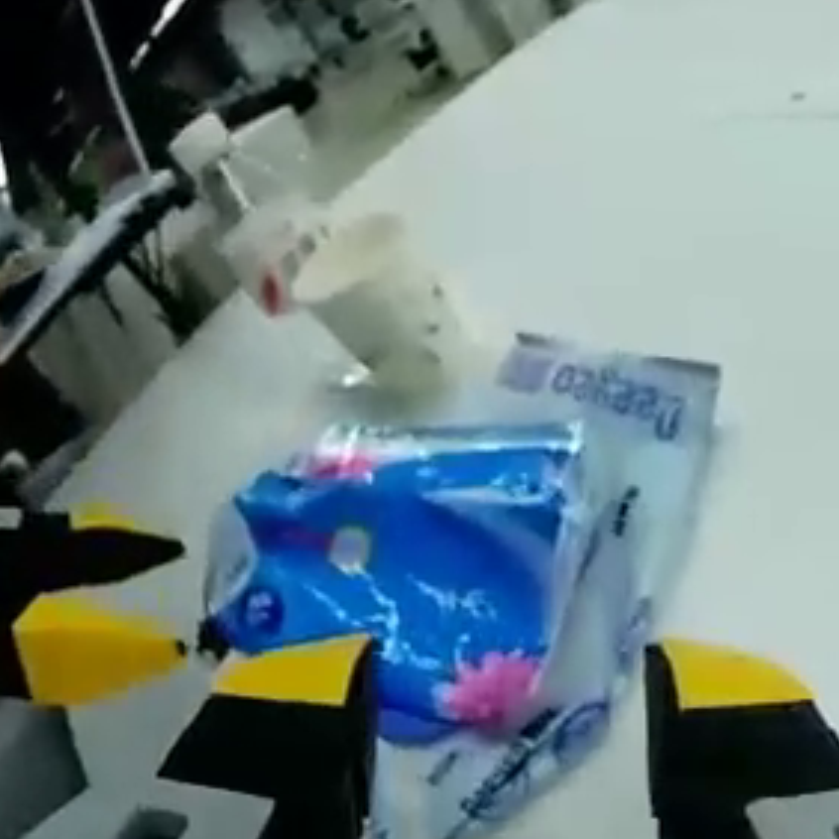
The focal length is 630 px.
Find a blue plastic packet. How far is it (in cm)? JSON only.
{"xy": [429, 539], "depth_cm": 20.2}
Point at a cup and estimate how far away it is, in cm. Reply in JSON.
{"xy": [364, 287], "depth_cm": 27.9}
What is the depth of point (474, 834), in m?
0.150
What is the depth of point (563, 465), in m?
0.203
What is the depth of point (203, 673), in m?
0.251
